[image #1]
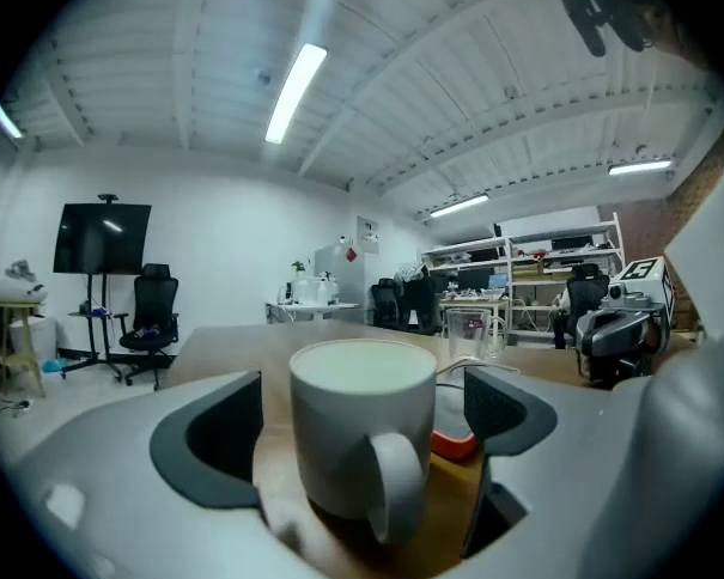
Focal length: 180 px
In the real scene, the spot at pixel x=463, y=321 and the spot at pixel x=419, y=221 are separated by 4.59 metres, point to point.
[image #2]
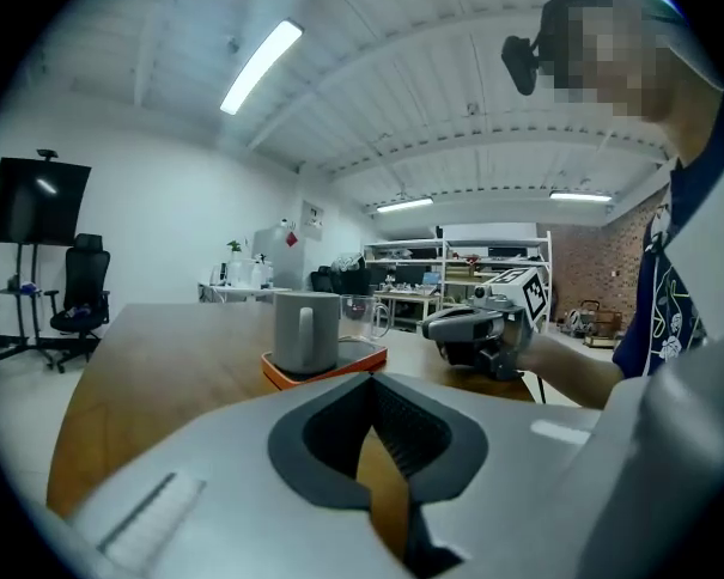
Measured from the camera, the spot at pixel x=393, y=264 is 4.20 metres away.
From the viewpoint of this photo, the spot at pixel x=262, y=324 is 0.49 metres away.
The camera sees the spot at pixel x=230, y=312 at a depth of 0.58 metres.
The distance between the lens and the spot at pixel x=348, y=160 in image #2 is 2.86 metres.
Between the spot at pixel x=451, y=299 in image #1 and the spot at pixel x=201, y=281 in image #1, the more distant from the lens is the spot at pixel x=451, y=299 in image #1.
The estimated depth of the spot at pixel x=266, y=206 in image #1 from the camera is 2.33 metres.
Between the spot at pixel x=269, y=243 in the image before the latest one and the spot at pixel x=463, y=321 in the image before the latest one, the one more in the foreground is the spot at pixel x=463, y=321 in the image before the latest one.
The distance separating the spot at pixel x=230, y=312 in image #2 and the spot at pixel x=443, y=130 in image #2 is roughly 3.06 metres.
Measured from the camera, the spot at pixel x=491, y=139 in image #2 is 1.67 metres away.
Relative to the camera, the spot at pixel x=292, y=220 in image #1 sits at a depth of 2.57 metres.
